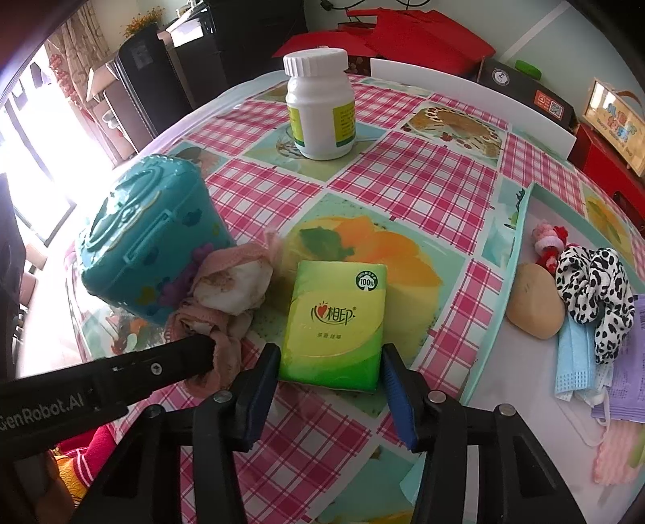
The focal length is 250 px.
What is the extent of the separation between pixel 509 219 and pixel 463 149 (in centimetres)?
10.0

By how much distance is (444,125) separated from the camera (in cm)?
23.0

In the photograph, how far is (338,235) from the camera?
0.545 ft

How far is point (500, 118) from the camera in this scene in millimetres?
239

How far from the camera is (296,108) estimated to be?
165mm

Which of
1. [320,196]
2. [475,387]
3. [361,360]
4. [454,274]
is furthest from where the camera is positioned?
[320,196]

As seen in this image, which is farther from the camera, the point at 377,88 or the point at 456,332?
the point at 377,88

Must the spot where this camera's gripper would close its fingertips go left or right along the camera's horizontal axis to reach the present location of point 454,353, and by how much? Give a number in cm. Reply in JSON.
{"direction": "right", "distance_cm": 7.0}

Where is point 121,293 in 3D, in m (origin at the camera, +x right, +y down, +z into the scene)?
(-0.092, 0.004, 0.082)

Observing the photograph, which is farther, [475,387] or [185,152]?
[185,152]

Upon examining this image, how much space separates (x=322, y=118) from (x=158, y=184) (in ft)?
0.465

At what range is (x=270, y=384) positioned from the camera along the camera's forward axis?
0.097m

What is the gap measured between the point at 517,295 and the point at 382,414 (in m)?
0.102

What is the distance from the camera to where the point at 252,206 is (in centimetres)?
19.0

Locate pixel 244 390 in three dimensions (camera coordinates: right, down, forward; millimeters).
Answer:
(-30, 38, 81)

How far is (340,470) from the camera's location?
0.100 m

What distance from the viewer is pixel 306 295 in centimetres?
12.2

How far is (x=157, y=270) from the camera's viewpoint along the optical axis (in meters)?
0.092

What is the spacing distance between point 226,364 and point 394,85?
43.1cm

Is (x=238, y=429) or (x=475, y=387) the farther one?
(x=475, y=387)

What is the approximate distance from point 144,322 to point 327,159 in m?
0.210

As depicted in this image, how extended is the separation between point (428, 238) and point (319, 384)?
0.384ft

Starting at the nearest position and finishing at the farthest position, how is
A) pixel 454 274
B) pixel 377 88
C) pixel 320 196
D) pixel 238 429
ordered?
pixel 238 429 → pixel 454 274 → pixel 320 196 → pixel 377 88

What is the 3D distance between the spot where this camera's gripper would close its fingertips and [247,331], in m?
0.052

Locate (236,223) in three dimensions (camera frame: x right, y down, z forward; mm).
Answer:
(-72, -48, 185)

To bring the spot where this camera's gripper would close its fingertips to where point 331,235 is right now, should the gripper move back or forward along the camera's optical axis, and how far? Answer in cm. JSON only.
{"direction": "forward", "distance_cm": 3.7}

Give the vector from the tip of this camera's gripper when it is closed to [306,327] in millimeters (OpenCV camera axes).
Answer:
(-11, -16, -13)
